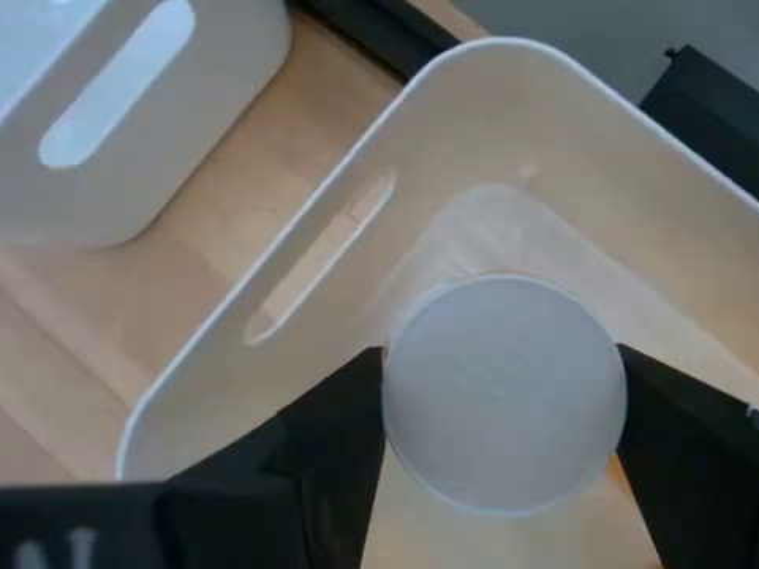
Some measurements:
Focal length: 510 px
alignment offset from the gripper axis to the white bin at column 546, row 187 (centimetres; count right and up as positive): (+2.4, +2.3)
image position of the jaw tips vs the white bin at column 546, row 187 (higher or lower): lower
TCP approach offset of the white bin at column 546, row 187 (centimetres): 8.9
